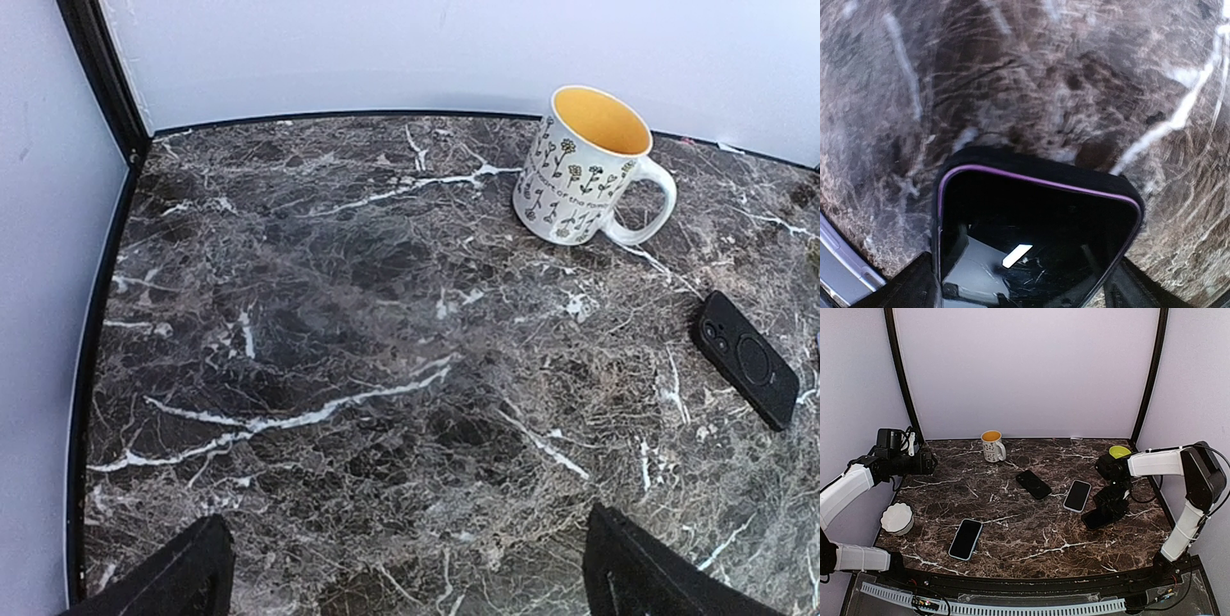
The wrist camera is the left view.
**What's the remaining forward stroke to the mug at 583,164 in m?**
0.245

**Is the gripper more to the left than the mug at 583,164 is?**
Yep.

